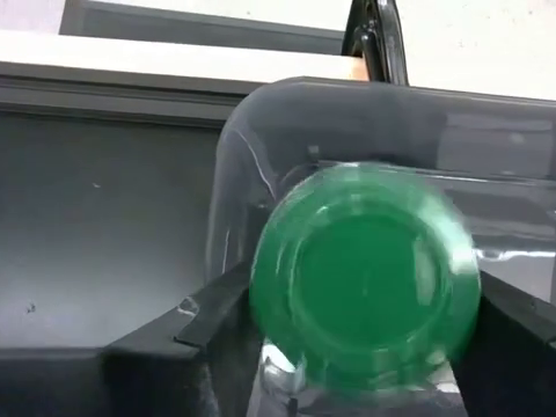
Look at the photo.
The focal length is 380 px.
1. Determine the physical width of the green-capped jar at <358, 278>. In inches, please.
1.8 inches
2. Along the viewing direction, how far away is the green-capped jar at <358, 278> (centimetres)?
7.3 centimetres
